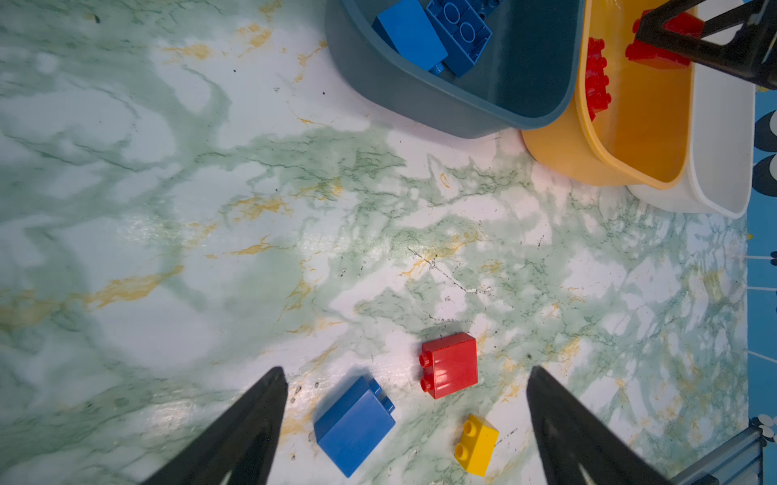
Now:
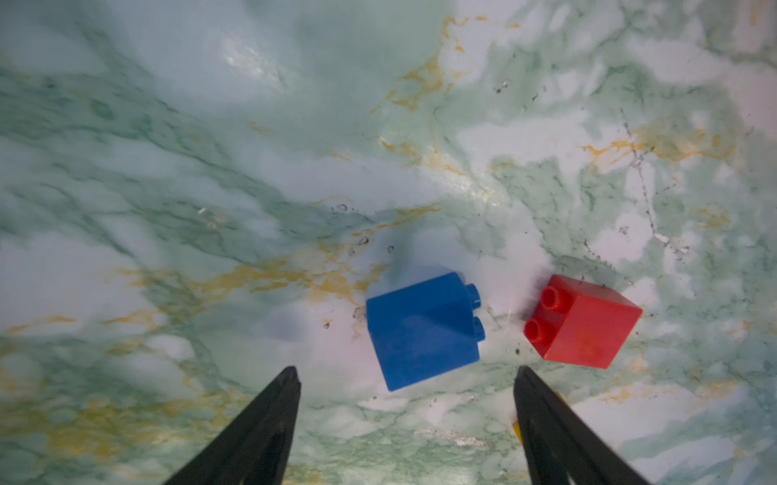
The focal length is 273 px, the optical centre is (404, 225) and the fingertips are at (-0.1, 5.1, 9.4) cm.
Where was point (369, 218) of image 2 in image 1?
[296, 374]
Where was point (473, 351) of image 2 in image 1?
[390, 420]
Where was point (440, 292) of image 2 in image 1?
[355, 394]
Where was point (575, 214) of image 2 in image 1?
[415, 306]
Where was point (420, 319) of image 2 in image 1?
[348, 417]
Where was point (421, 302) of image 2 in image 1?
[345, 407]
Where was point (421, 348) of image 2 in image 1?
[355, 436]
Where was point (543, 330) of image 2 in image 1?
[428, 381]
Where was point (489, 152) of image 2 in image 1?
[351, 304]
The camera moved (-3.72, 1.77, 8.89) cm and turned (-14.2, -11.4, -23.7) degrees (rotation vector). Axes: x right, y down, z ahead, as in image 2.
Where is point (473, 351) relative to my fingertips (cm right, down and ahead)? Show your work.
Same point in image 1: (390, 420)
Lens distortion: small
With the camera's turn undone = (390, 420) rotated by (14.2, 11.4, 23.7) degrees = (387, 323)
Shift in x = 387 - 473 = -86 px
Pixels from centre = 387 - 404 = -17 px
Depth = (focal length * move right - pixels from centre * move ahead) / shift = (273 * (-3.72) - (-17) * 8.89) / (-86) = (-1015.56 - (-151.13)) / (-86) = -864.43 / (-86) = 10.1 cm
Right of the camera ≈ 2.6 cm
Down from the camera ≈ 4.4 cm
Offset = (right, down, depth) - fingertips = (2.6, 4.4, 10.1) - (-0.1, 5.1, 9.4) = (2.7, -0.7, 0.7) cm
Between the fingers? maybe
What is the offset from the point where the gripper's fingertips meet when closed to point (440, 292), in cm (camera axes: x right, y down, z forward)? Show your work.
Same point in image 1: (355, 394)
Lens distortion: small
With the camera's turn undone = (355, 394) rotated by (14.2, 11.4, 23.7) degrees = (368, 291)
Shift in x = 368 - 440 = -72 px
Pixels from centre = 368 - 404 = -36 px
Depth = (focal length * move right - pixels from centre * move ahead) / shift = (273 * (-3.72) - (-36) * 8.89) / (-72) = (-1015.56 - (-320.04)) / (-72) = -695.52 / (-72) = 9.7 cm
Right of the camera ≈ 1.3 cm
Down from the camera ≈ 2.2 cm
Offset = (right, down, depth) - fingertips = (1.3, 2.2, 9.7) - (-0.1, 5.1, 9.4) = (1.4, -2.9, 0.3) cm
Between the fingers? no
